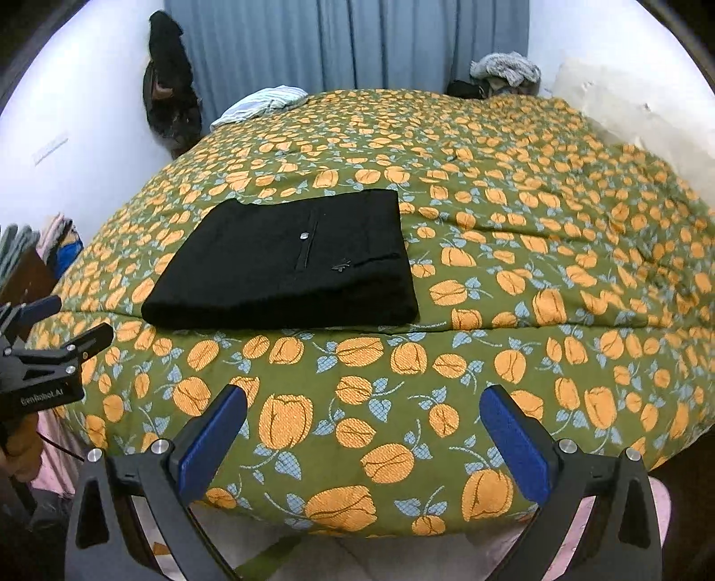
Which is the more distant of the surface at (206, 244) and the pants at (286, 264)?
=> the surface at (206, 244)
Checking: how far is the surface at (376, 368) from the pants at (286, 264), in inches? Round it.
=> around 6 inches
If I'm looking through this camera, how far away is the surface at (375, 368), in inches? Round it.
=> around 9 inches
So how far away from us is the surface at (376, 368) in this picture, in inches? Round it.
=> around 9 inches
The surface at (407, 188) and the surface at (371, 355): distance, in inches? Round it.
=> around 13 inches
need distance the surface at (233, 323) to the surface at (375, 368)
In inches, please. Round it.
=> around 6 inches
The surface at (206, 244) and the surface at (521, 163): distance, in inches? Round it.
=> around 29 inches
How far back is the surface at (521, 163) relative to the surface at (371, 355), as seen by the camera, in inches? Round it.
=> around 12 inches
